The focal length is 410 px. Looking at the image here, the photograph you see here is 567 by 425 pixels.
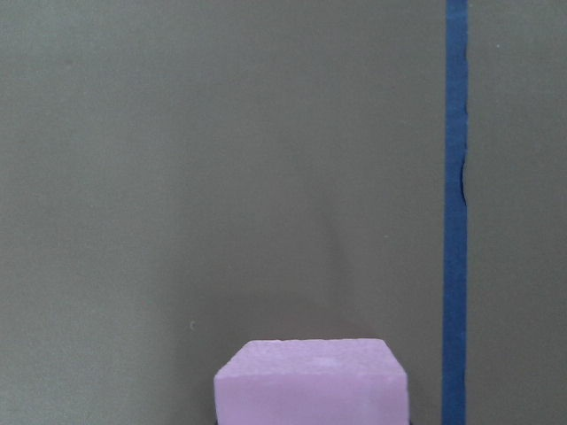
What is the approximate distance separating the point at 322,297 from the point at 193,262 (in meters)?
0.065

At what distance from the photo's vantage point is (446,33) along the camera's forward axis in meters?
0.201

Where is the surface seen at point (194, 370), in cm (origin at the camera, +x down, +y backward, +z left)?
(7.5, -19.8, 4.3)

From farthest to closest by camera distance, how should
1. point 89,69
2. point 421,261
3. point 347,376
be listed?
point 89,69, point 421,261, point 347,376

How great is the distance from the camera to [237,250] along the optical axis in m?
0.201

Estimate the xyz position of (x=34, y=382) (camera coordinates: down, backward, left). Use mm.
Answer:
(84, -205, 125)

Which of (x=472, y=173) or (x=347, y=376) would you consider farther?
(x=472, y=173)

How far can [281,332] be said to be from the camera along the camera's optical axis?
19.5cm

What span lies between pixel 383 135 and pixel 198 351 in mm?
137

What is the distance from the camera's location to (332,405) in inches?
5.28

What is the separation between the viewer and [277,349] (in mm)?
174

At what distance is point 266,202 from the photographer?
20.1 centimetres

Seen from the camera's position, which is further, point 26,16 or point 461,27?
point 26,16

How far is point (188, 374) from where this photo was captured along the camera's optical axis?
19.8 centimetres

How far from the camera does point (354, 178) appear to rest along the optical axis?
0.198m

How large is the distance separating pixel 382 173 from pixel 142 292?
0.430 ft

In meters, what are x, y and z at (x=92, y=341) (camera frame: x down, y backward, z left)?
(0.063, -0.204, 0.095)

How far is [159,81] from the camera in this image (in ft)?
0.702

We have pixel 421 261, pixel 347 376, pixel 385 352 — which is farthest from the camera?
pixel 421 261

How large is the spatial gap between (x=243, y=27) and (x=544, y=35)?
0.147m

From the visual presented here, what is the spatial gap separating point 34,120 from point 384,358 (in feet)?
0.692

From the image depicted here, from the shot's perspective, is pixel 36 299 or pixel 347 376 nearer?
pixel 347 376

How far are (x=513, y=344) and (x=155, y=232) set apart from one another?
17.6 cm
